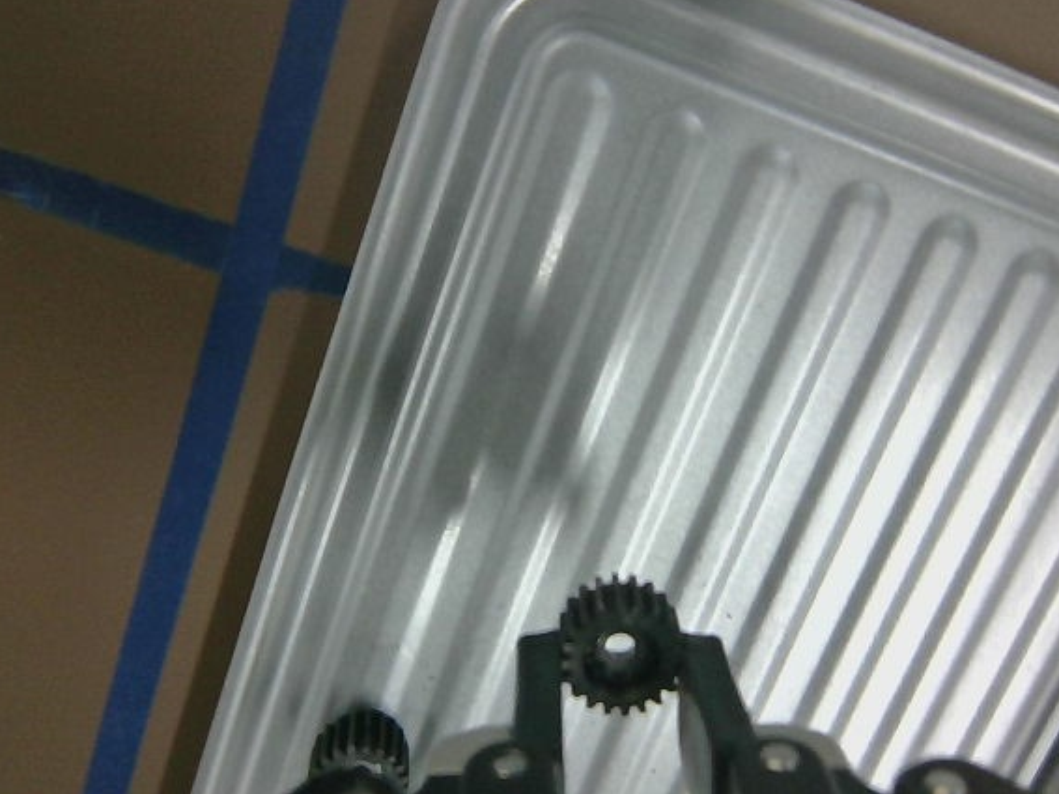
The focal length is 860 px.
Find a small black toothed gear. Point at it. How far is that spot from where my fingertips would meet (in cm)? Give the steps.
Where the fingertips would meet: pixel (620, 696), depth ≈ 16.0 cm
Small black toothed gear: pixel (619, 628), depth ≈ 15.4 cm
Ahead = object depth − fingertip depth = 15.4 − 16.0 = -0.6 cm
Right of the fingertips ≈ -0.1 cm
Down from the fingertips ≈ -1.4 cm
Distance = √(ahead² + right² + down²) = √((-0.6)² + (-0.1)² + (-1.4)²) = 1.5 cm
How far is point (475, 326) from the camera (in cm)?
17.7
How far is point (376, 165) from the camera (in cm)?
17.1
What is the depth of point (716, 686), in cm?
13.7
